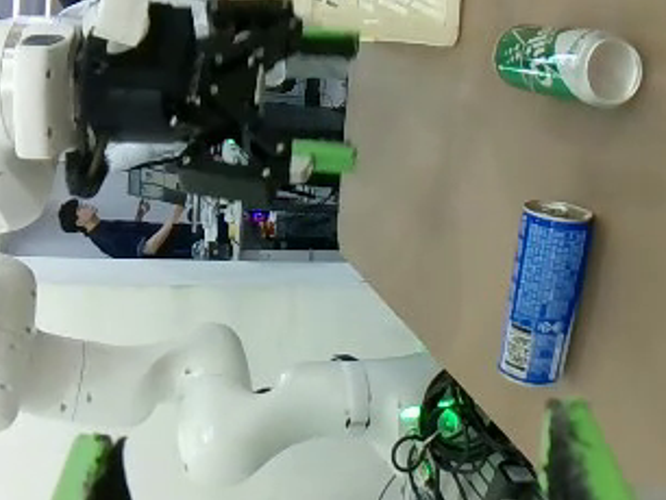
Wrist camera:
Prompt: How far is the green can seen at (564, 59) located from the blue can seen at (547, 290)?
Response: Somewhere around 16.5 cm.

Prompt: Looking at this photo, what's the depth of the green can seen at (564, 59)?
Response: Estimated at 49.6 cm.

Prompt: How far does the surface at (155, 81) lie from the point of view of this shot?
Response: Estimated at 45.4 cm.

Prompt: How far off is the surface at (155, 81) from the surface at (266, 18)?
Response: Just about 9.3 cm.

Prompt: What's the range from the camera to the surface at (321, 372)?
Response: It's 107.0 cm away.

Prompt: Depth order question: does the surface at (349, 301) come after the blue can seen at (547, 290) going away from the camera?
Response: Yes.

